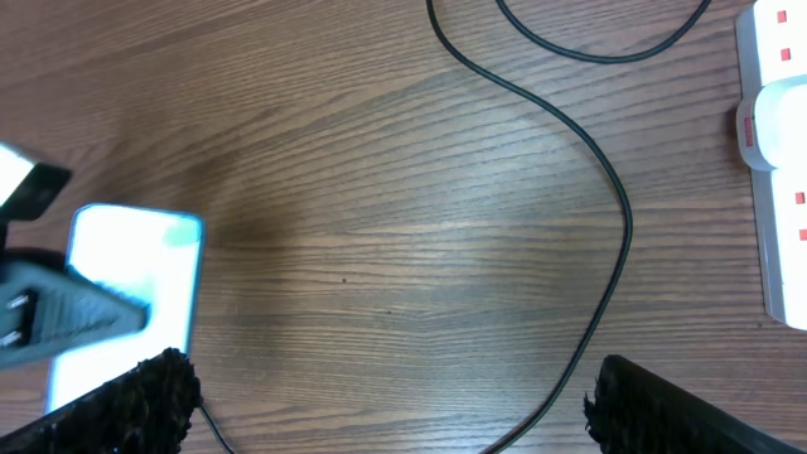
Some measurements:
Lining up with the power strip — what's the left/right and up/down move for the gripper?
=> 22.0 cm to the right, 7.8 cm up
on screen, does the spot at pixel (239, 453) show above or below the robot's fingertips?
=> below
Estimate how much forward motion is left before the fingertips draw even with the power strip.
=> 19.8 cm
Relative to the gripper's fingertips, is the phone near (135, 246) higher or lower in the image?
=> higher
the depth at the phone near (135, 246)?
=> 26.4 cm
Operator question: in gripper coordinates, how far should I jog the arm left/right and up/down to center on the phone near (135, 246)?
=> 17.3 cm to the left, 5.1 cm down
